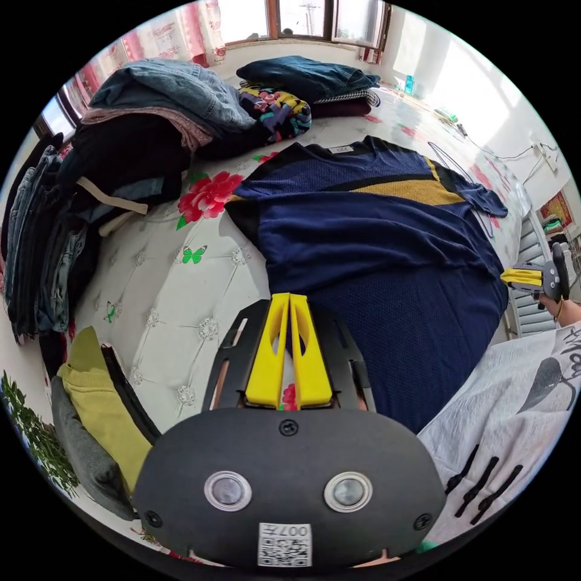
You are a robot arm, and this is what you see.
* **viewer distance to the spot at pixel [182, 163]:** 25.4 centimeters
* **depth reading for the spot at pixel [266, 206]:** 26.2 centimeters
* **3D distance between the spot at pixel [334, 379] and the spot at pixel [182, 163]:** 44.8 centimeters
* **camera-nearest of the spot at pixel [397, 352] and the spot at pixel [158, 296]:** the spot at pixel [397, 352]
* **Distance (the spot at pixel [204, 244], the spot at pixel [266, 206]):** 12.6 centimeters
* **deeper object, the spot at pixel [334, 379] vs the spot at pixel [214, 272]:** the spot at pixel [214, 272]
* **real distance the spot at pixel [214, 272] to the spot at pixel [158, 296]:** 12.1 centimeters
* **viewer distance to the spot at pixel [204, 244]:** 26.9 centimeters
